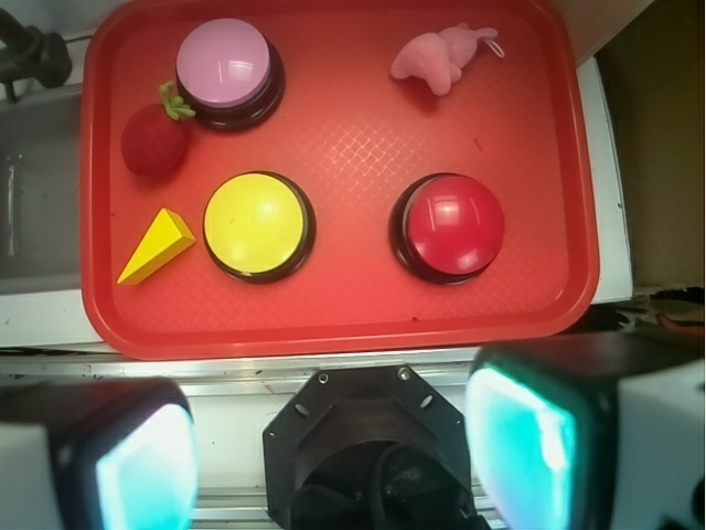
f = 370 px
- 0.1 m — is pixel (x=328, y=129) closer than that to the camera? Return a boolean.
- False
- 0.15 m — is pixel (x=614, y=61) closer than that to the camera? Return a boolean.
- False
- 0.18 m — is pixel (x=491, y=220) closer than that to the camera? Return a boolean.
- False
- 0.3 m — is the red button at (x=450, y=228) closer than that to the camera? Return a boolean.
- True
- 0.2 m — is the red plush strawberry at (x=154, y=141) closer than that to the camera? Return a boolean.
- False
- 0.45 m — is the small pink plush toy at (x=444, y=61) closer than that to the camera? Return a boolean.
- True
